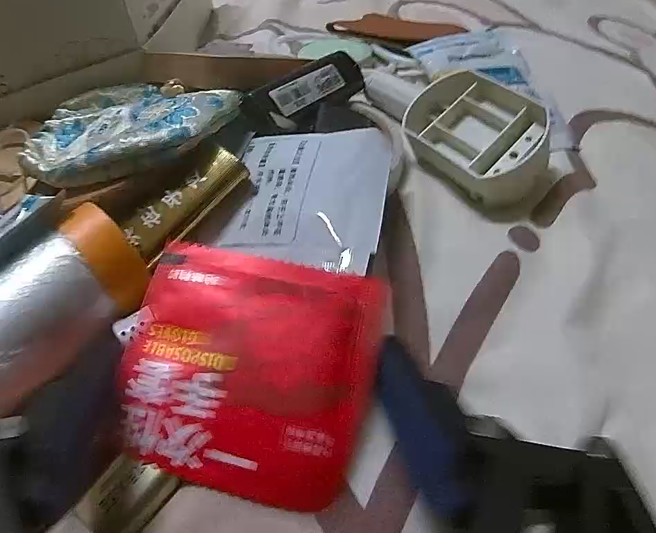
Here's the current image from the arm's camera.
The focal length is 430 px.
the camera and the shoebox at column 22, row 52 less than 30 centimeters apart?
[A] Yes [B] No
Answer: [A]
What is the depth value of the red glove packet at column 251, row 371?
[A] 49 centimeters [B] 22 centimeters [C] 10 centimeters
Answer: [C]
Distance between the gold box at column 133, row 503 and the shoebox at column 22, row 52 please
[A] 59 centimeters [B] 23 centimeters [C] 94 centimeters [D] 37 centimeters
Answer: [B]
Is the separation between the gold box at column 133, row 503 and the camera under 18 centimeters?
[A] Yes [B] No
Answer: [A]
